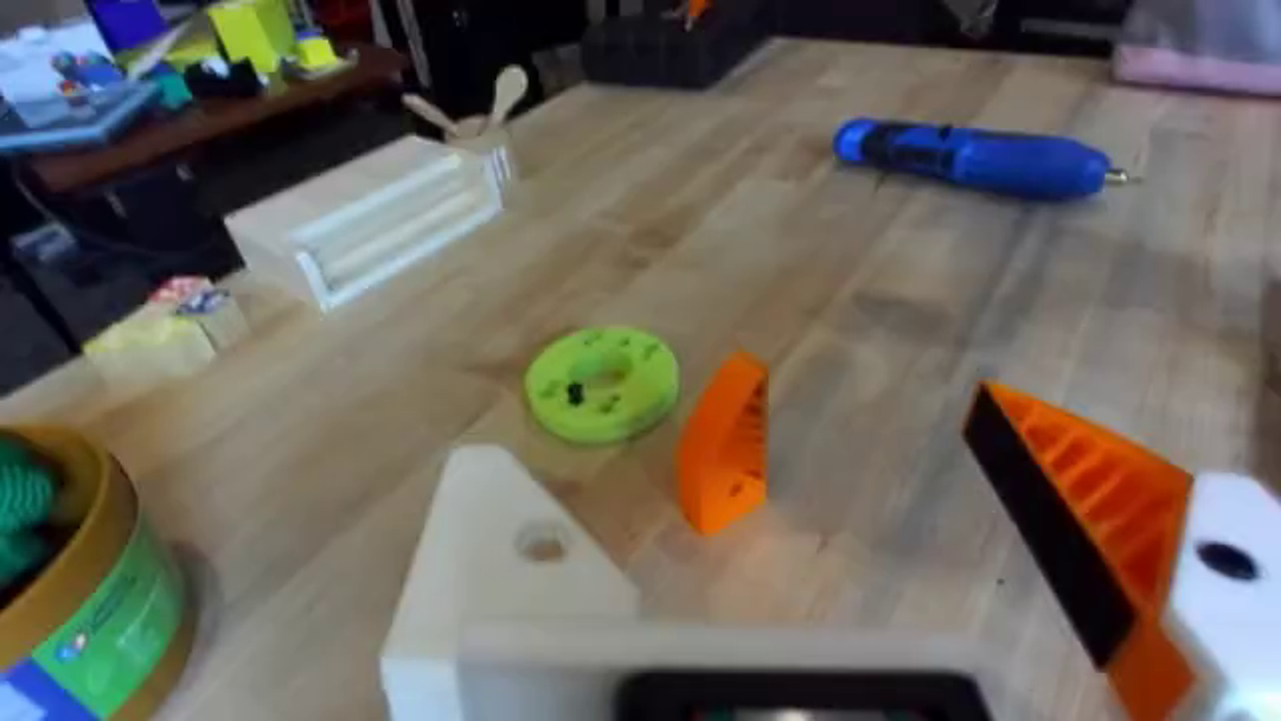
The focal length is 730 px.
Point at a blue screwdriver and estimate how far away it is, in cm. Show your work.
Position in the image: (971, 157)
Endpoints: (977, 190), (983, 128)
Size in the image = √((983 − 977)² + (190 − 128)²) = 62 px
Physical size ≈ 4.8 cm
Depth = focal length × physical size / size in the image = 730 × 4.8 / 62 = 56.5 cm
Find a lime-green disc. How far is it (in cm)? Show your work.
Position in the image: (603, 381)
Endpoints: (523, 385), (677, 385)
Size in the image = 677 − 523 = 154 px
Physical size ≈ 9.1 cm
Depth = focal length × physical size / size in the image = 730 × 9.1 / 154 = 43.1 cm
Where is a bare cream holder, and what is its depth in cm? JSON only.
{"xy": [503, 571], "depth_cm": 10.3}
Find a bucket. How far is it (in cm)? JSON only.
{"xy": [91, 603], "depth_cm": 26.7}
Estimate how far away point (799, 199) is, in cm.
61.3
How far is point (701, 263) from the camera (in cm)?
55.1
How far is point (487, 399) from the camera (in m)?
0.453
